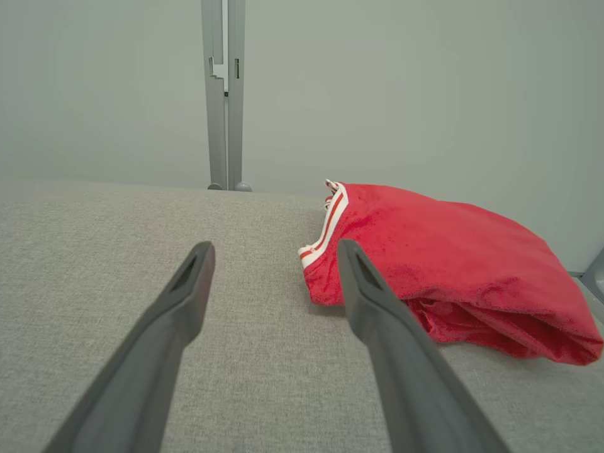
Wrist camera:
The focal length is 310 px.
does the point at (x=372, y=57) sit closer to the lens than the point at (x=210, y=432) does
(Y/N) -> N
hey which is further back, the point at (x=360, y=383) or the point at (x=553, y=46)
Reply in plain English. -> Depth comparison of the point at (x=360, y=383) and the point at (x=553, y=46): the farther is the point at (x=553, y=46).
depth from camera for the point at (x=241, y=313)
(in millimetres) Reply in plain English. -> In camera coordinates, the point at (x=241, y=313) has a depth of 238 millimetres.
Compared with the point at (x=289, y=171), is the point at (x=377, y=320) farther from the camera? (Y/N) -> N
Could you tell me how far apart the point at (x=372, y=57) and the point at (x=360, y=383) really are? (in millimetres) Reply in plain English. -> The real-world distance between the point at (x=372, y=57) and the point at (x=360, y=383) is approximately 595 millimetres.
